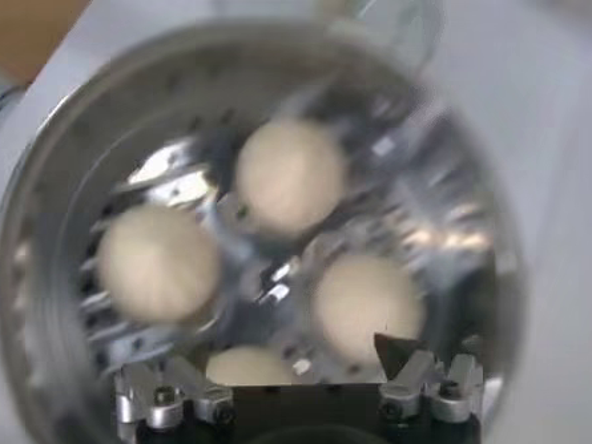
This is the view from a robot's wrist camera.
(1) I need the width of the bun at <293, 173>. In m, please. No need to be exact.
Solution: 0.07 m
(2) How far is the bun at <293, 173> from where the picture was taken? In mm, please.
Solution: 269 mm
